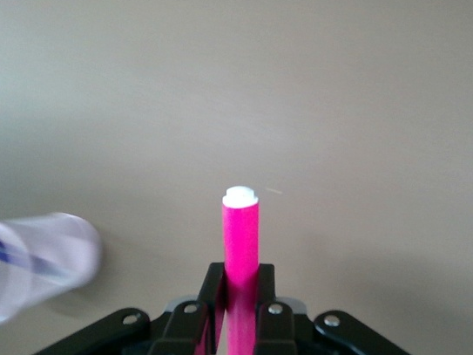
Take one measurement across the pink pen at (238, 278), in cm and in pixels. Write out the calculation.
True span ≈ 1.2 cm
Edge pixels: (226, 278), (256, 278)
Span in the image = 256 - 226 = 30 px
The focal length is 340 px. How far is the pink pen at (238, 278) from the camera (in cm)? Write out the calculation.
Depth = focal length · true span / span in the image = 340 · 1.2 / 30 = 13.6 cm
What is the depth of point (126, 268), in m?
0.37
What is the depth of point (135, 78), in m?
0.39
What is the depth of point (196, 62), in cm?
37.2
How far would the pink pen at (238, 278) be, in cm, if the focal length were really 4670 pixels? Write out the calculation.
Depth = focal length · true span / span in the image = 4670 · 1.2 / 30 = 186.8 cm
